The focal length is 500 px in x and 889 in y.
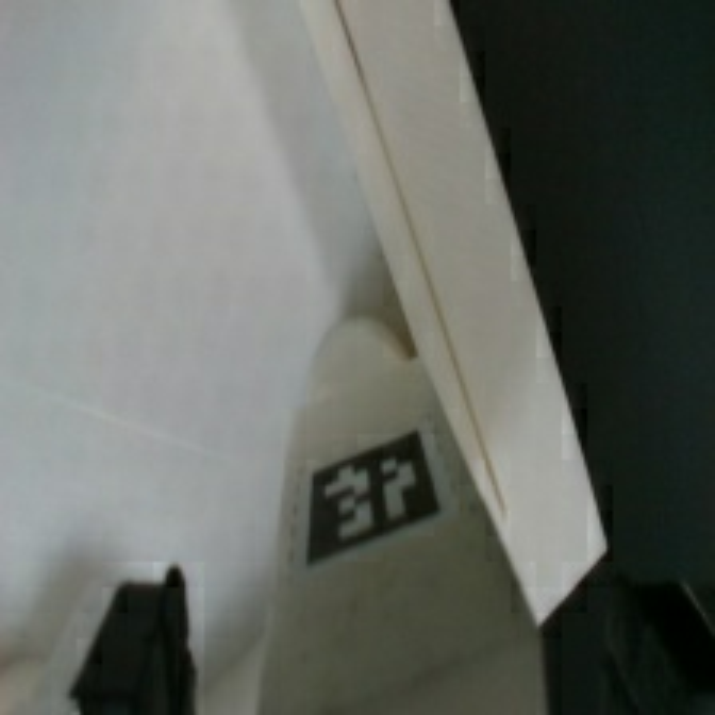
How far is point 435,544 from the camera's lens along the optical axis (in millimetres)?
71

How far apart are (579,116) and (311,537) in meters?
0.111

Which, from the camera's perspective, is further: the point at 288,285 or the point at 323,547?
the point at 288,285

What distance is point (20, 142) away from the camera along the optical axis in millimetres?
133

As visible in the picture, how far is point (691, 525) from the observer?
16.7 centimetres

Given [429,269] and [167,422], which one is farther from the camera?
[167,422]

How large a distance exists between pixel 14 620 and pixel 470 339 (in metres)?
0.141

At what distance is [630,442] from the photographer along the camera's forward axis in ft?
0.529

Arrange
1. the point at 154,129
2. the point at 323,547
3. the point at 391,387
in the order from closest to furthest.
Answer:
the point at 323,547 < the point at 391,387 < the point at 154,129

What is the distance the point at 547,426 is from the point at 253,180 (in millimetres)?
86

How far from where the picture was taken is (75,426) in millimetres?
145

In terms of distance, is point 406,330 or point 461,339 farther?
point 406,330

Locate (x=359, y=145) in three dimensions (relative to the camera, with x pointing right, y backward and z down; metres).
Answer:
(-0.001, -0.115, -0.027)

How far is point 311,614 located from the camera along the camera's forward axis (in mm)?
69

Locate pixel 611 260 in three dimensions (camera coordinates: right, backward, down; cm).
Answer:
(7.5, -15.3, -1.6)

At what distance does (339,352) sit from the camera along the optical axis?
142mm

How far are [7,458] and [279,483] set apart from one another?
0.251ft

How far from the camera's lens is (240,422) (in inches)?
5.85

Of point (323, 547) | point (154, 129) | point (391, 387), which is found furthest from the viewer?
point (154, 129)

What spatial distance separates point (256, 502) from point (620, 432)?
4.51 inches

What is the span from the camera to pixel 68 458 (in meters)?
0.146

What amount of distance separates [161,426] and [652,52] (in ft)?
0.506

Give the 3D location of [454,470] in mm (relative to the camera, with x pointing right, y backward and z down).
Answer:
(15, -81, 11)
